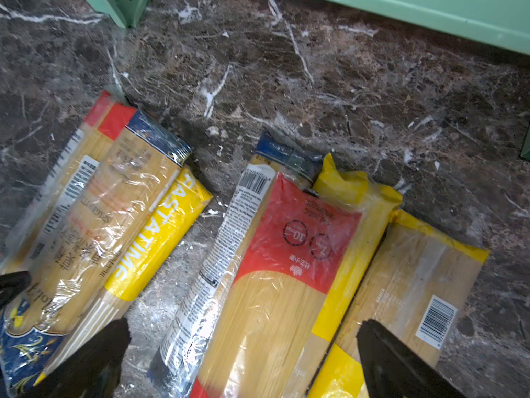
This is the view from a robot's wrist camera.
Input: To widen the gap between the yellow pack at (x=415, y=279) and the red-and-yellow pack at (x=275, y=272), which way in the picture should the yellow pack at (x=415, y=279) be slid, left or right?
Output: right
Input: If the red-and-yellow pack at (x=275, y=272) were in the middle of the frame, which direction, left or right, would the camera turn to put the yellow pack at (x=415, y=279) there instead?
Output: right
